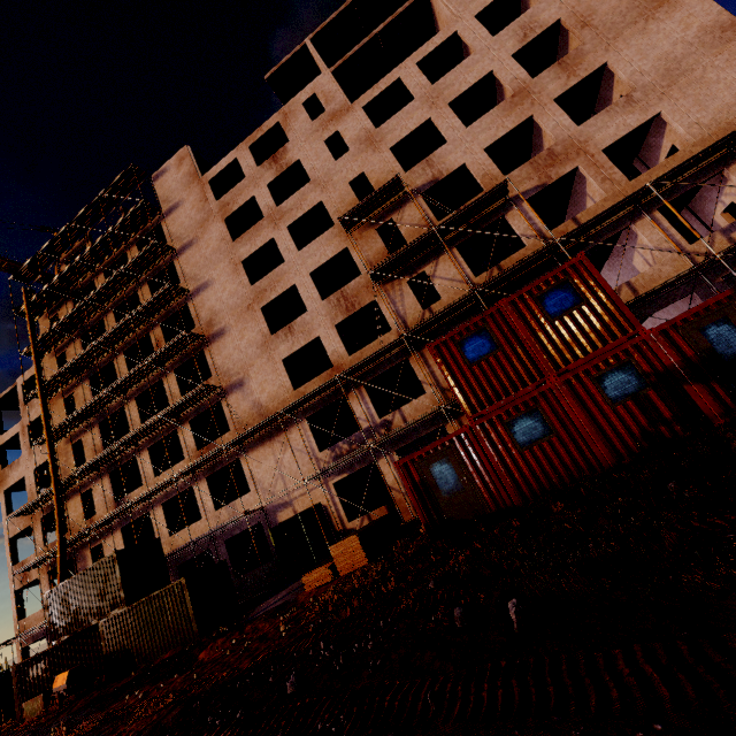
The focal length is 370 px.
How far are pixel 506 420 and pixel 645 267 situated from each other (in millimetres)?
14828

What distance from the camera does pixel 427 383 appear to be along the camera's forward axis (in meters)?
19.1

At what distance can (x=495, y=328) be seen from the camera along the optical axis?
1052cm

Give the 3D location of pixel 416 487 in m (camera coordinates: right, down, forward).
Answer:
(1.41, 3.43, 10.60)

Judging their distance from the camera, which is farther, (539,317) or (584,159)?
(584,159)

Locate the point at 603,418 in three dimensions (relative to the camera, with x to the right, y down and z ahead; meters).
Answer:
(5.87, 1.25, 9.18)

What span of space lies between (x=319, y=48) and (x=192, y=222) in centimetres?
1597

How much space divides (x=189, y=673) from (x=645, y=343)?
14.6 m

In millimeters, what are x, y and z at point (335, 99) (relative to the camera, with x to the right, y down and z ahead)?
(-2185, -17900, 24531)

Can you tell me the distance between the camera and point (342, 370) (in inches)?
827

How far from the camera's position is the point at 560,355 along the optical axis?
32.0 feet

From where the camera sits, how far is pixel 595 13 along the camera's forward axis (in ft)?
62.6

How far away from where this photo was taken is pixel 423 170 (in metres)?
21.2

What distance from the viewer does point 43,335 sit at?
29250mm

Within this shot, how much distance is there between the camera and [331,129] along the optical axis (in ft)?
79.5

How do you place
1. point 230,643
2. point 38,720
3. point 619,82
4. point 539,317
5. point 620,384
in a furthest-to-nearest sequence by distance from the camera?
point 619,82, point 38,720, point 230,643, point 539,317, point 620,384

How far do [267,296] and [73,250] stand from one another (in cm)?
1889

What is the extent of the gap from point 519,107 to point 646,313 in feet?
42.1

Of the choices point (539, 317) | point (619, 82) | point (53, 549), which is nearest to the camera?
point (539, 317)

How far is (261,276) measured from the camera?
28.2 metres

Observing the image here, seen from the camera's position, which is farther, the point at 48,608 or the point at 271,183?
the point at 271,183

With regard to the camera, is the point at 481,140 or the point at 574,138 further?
the point at 481,140

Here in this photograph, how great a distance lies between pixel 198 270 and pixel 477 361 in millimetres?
23227
